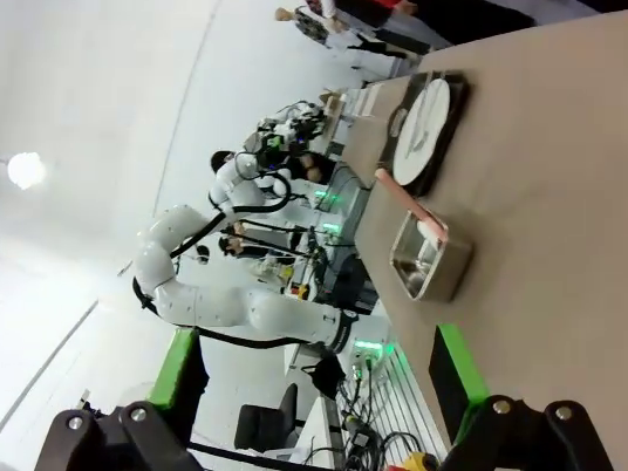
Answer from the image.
1. What distance separates the spot at pixel (45, 225) from the camera?
4.33 meters.
2. Let me know the depth of the spot at pixel (471, 308).
0.56 meters.
3. I'd like the distance from the camera to the spot at pixel (18, 377).
2.50 meters.
4. The spot at pixel (106, 47) is how far from the camera?
3.81 meters.
5. Of the spot at pixel (216, 404) and the spot at pixel (318, 246), which is a longer way from the camera?
The spot at pixel (216, 404).
6. For this image, determine the depth of the spot at pixel (63, 402).
2.53 meters.
7. Can you estimate how far the spot at pixel (471, 308) is from the spot at pixel (45, 225)?
5.09 meters.
